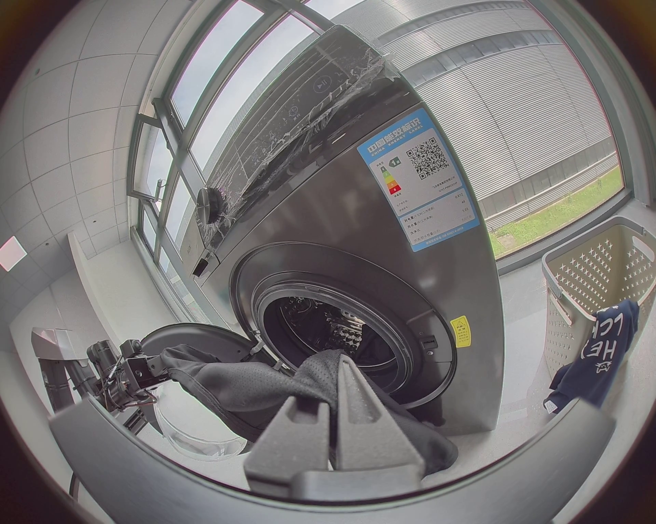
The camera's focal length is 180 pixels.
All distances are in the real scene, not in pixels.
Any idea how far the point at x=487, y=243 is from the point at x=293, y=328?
18.4 in
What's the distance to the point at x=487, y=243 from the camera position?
5.0 in
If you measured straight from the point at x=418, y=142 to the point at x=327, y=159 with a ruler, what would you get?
3.2 in
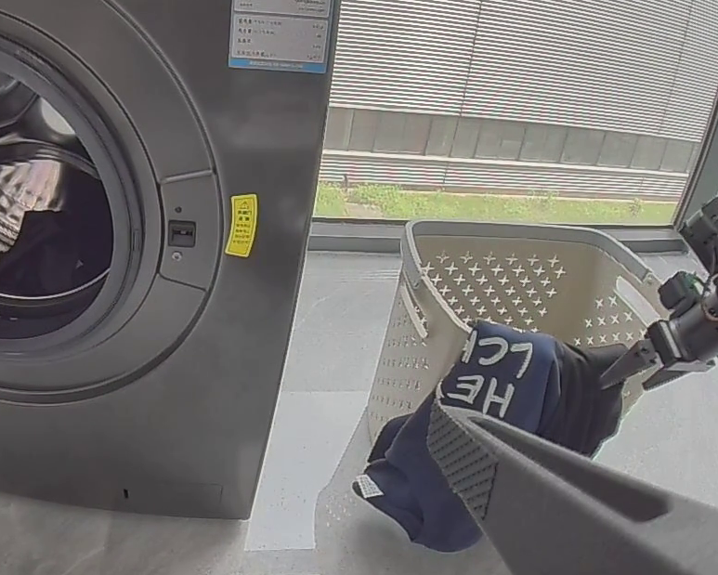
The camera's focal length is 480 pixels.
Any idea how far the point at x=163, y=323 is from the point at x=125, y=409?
5.0 in
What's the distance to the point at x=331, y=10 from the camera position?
11.0 in
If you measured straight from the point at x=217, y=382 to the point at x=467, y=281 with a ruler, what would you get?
18.3 in
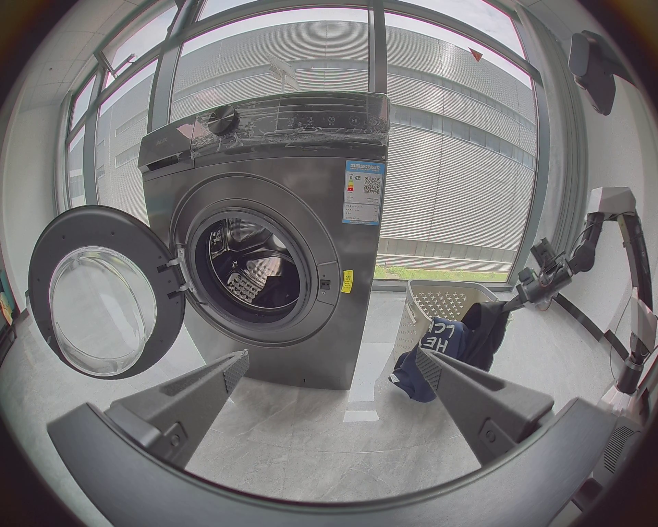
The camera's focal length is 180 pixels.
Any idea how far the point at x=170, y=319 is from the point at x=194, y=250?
8.2 in
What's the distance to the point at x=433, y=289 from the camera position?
25.6 in
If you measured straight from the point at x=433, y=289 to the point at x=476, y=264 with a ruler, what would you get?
36.8 in
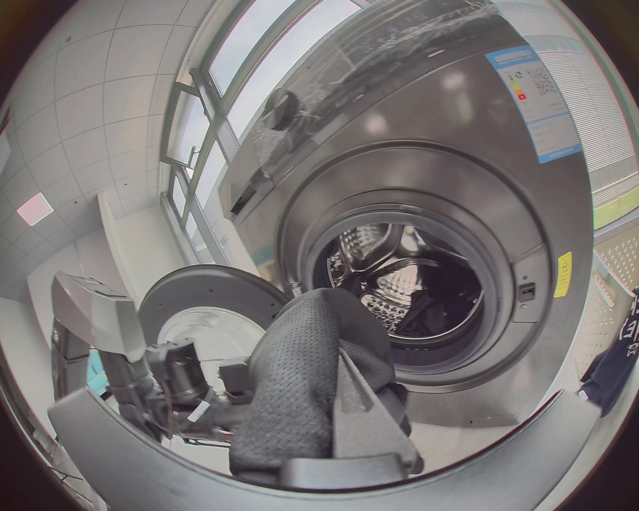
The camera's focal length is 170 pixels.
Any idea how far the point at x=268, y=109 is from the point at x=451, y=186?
9.6 in
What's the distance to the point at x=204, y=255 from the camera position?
118.3 in
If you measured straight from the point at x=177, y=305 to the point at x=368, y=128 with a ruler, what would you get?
17.3 in
